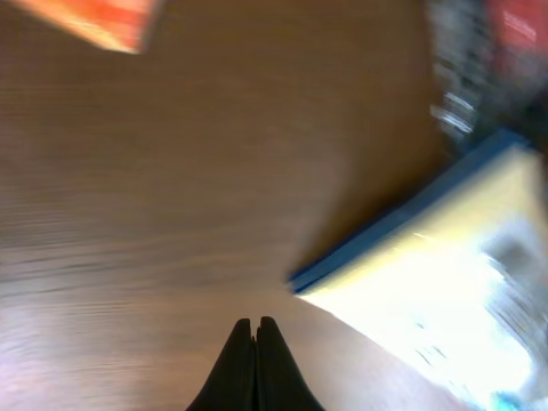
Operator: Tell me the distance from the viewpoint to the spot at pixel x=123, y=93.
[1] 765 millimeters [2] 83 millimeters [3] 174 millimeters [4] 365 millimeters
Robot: [3]
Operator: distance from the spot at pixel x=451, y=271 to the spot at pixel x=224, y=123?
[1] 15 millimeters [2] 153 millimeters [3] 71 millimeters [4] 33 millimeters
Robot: [2]
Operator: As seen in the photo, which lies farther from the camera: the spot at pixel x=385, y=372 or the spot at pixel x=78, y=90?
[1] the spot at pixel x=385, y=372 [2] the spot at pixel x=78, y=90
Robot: [1]
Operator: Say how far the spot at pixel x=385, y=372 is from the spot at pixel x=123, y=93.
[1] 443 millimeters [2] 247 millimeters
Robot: [2]
